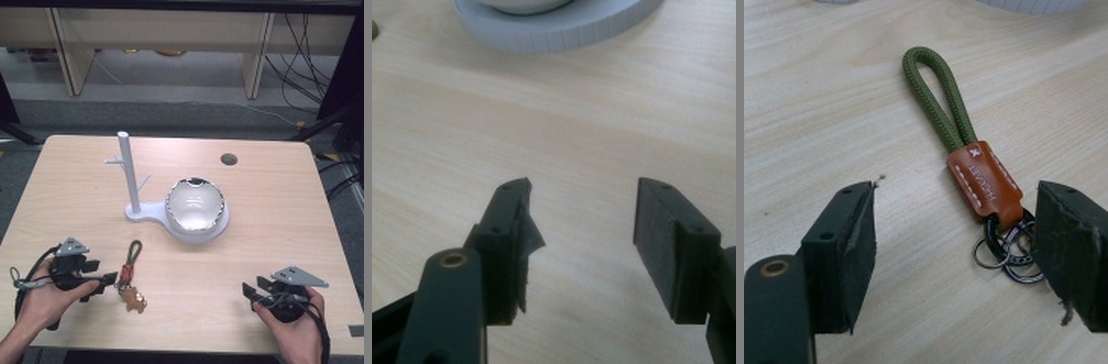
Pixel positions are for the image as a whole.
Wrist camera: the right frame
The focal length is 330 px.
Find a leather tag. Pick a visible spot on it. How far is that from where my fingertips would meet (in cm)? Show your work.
Where the fingertips would meet: pixel (957, 203), depth: about 11.4 cm
Leather tag: pixel (984, 182), depth: about 14.8 cm
Forward = object depth - fingertip depth = 14.8 - 11.4 = 3.4 cm
Right of the fingertips: about 1.5 cm
Down from the fingertips: about -0.7 cm
Distance = sqrt(forward^2 + right^2 + down^2) = sqrt(3.4^2 + 1.5^2 + (-0.7)^2) = 3.8 cm
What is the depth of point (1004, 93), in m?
0.189
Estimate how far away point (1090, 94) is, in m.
0.205
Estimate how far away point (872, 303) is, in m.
0.127
